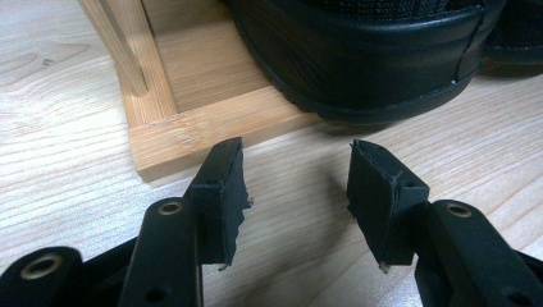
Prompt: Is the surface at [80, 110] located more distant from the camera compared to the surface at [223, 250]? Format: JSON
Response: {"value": true}

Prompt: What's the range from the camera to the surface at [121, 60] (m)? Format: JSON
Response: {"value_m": 0.105}

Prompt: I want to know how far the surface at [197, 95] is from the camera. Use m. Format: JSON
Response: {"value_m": 0.127}

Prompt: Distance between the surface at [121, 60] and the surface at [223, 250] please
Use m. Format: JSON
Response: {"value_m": 0.083}

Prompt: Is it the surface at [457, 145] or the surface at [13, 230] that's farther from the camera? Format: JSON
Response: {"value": "surface at [457, 145]"}

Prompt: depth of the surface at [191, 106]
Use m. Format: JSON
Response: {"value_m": 0.123}

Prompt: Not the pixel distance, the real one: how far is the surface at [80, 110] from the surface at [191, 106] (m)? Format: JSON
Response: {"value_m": 0.053}

